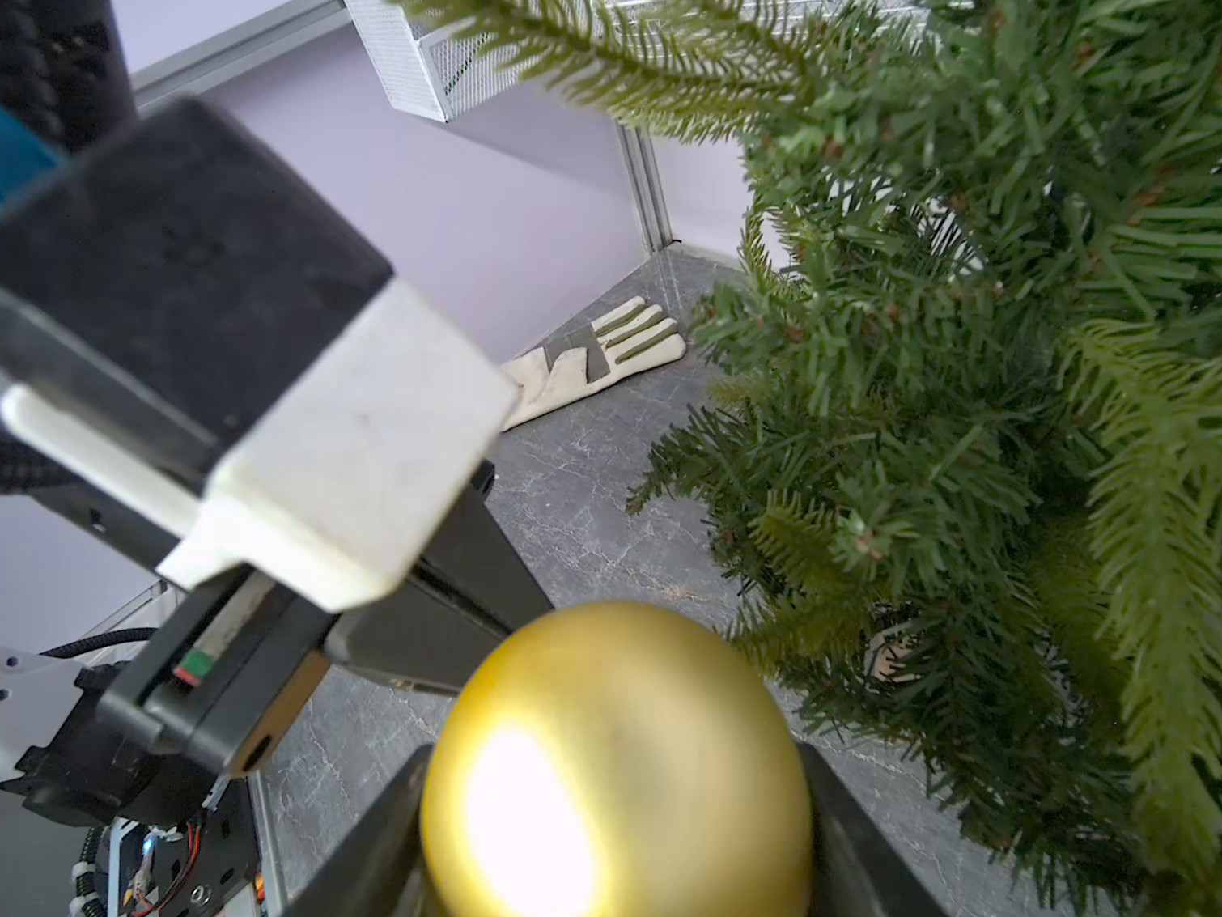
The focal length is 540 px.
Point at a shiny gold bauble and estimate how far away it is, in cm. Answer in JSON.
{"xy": [615, 820], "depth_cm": 6.4}
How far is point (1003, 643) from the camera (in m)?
0.159
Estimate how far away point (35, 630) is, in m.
0.589
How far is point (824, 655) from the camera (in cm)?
17.6
